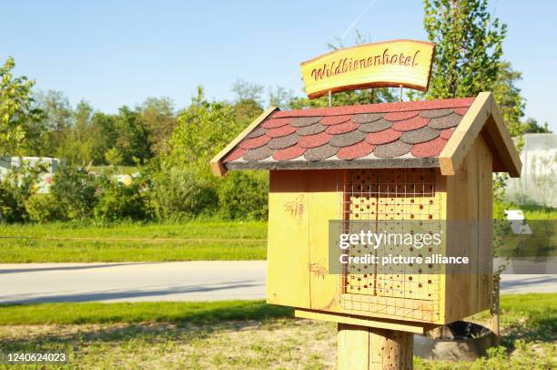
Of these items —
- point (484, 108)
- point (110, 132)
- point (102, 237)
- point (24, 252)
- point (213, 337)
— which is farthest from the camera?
point (110, 132)

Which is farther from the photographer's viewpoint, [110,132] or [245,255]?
[110,132]

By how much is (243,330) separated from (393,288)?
4822mm

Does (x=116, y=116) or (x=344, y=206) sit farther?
(x=116, y=116)

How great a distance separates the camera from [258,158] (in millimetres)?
3430

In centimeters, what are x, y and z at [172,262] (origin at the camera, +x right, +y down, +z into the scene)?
(-237, 174, 1316)

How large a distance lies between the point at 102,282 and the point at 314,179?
846 centimetres

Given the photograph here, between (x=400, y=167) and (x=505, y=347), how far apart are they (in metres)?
4.79

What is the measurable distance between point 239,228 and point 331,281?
14.5 m

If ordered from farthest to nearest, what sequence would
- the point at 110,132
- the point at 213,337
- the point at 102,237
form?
the point at 110,132
the point at 102,237
the point at 213,337

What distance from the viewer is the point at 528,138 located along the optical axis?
23.4m

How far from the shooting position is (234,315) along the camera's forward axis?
27.8 feet

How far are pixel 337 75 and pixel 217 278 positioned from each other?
327 inches

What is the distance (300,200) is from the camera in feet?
11.4

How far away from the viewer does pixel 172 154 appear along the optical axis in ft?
80.3

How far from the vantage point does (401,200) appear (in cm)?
322

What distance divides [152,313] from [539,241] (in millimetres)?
12315

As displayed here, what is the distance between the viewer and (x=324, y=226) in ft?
11.1

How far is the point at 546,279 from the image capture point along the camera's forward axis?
12641 mm

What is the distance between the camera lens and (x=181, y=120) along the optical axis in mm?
24891

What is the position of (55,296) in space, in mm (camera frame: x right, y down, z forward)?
(-3681, 1844, 9727)

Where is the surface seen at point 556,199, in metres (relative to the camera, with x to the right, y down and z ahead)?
(10.33, 0.52, 21.84)
